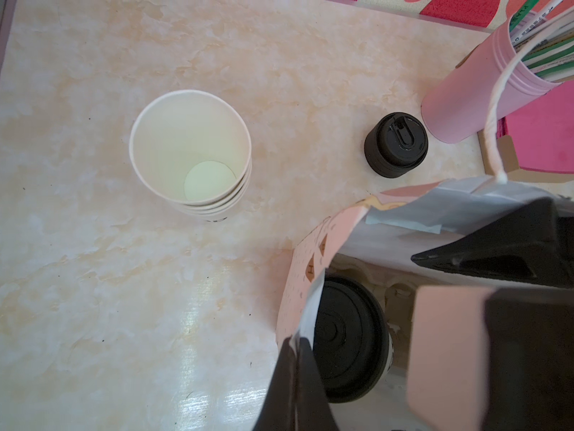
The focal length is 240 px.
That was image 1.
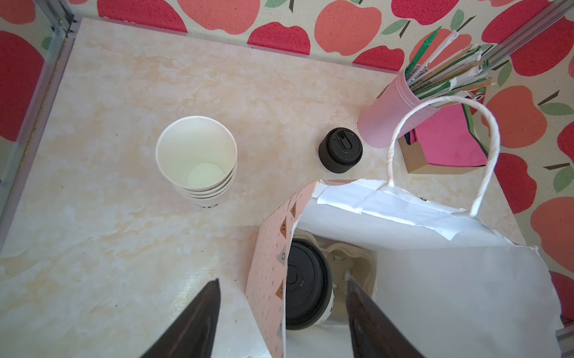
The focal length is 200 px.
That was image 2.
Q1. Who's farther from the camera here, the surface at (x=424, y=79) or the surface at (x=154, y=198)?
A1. surface at (x=424, y=79)

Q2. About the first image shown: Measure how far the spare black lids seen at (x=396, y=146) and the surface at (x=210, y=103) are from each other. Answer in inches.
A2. 10.7

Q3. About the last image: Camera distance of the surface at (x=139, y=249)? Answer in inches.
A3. 12.5

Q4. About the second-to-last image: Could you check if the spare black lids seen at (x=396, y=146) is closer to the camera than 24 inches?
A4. yes

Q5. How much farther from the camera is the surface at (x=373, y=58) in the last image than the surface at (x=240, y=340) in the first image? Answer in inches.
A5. 12.6

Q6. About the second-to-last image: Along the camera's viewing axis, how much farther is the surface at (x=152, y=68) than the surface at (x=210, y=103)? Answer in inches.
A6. 6.2

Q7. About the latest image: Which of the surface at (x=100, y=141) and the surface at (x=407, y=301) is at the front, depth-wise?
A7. surface at (x=407, y=301)

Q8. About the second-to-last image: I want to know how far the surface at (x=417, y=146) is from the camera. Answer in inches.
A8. 13.8

